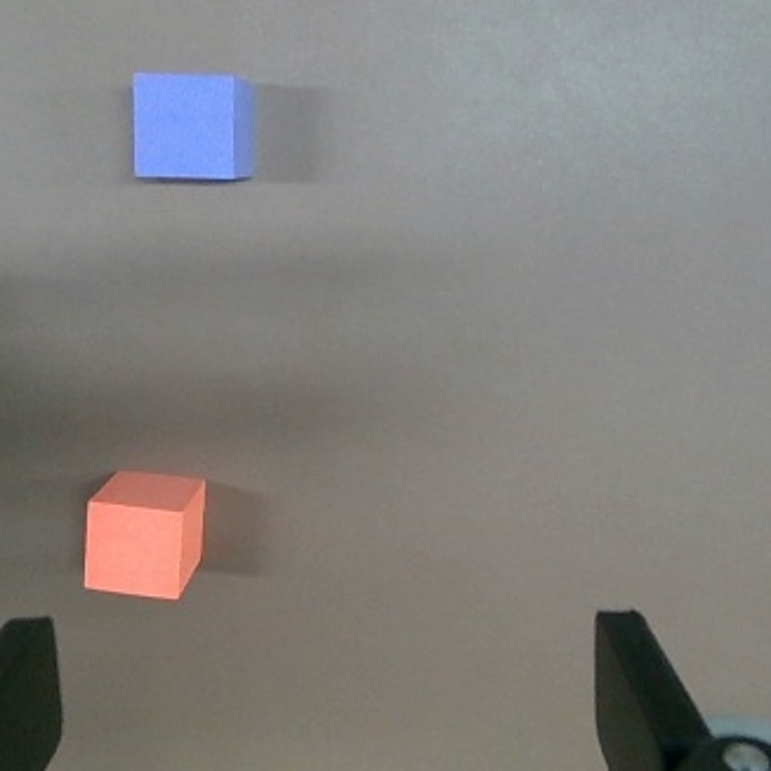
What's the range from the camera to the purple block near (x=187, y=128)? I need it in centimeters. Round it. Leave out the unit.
53

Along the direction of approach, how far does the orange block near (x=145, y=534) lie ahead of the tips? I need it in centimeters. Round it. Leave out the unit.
40

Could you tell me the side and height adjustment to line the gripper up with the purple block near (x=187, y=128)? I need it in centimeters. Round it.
10 left, 12 up

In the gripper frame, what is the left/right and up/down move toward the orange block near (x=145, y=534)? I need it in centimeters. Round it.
14 left, 14 down

